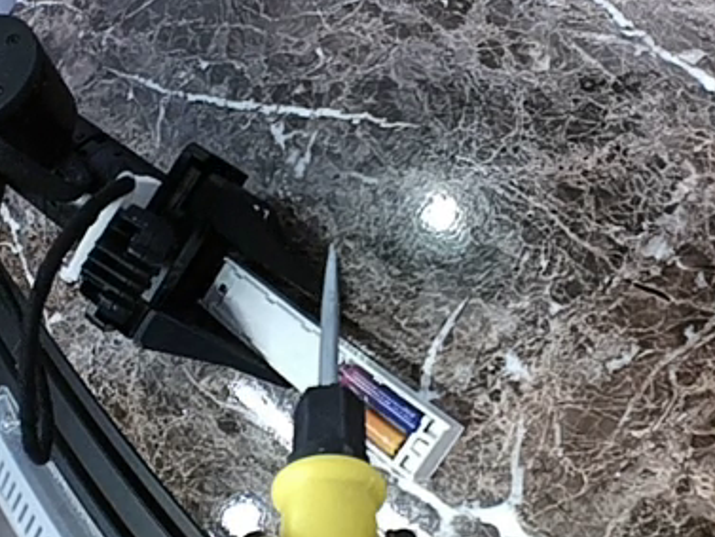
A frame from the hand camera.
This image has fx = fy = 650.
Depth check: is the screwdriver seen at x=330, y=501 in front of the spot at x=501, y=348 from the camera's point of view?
yes

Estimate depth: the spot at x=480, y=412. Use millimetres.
Somewhere near 278 mm.

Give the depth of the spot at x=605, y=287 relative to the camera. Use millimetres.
Somewhere near 267 mm.

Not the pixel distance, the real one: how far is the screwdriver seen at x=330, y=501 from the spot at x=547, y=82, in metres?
Roughly 0.261 m in a straight line.

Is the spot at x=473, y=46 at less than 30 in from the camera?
yes

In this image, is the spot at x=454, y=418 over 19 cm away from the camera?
yes

